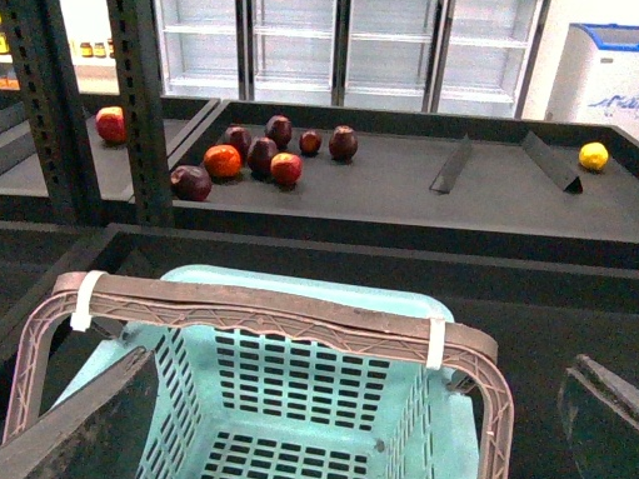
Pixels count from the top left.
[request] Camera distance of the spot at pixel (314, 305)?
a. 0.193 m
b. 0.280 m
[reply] b
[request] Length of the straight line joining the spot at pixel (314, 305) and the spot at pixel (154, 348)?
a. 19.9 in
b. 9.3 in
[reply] b
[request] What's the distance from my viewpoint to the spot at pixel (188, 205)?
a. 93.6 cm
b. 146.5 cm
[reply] a
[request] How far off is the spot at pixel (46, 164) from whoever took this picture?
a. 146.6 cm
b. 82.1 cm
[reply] b
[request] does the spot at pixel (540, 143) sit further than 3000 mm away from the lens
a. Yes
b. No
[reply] b
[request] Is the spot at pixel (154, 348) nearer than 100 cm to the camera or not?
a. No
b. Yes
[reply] b
